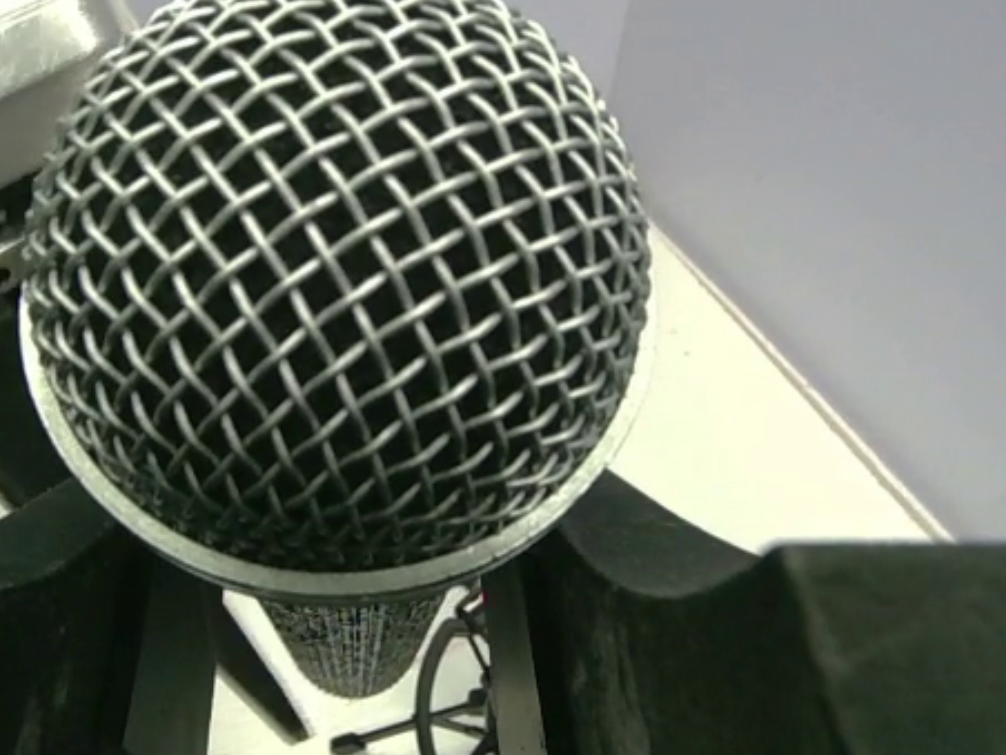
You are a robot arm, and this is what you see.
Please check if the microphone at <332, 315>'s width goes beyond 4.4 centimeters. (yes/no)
Yes.

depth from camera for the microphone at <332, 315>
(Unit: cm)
Depth: 6.5 centimeters.

